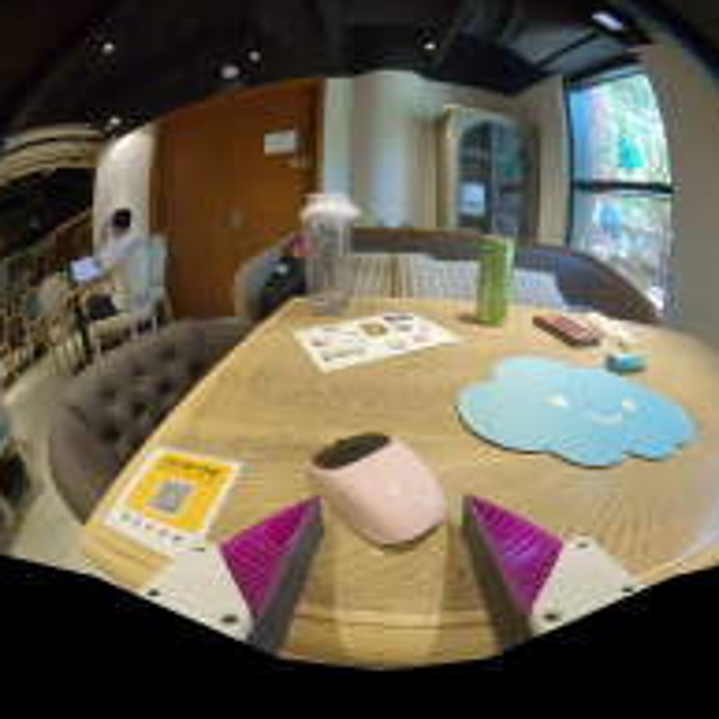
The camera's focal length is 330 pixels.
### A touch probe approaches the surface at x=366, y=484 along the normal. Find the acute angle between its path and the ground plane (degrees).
69

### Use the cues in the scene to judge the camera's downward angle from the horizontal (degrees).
25

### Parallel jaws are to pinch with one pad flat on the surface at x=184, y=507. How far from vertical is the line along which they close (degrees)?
0

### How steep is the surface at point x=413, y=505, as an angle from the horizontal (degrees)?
26

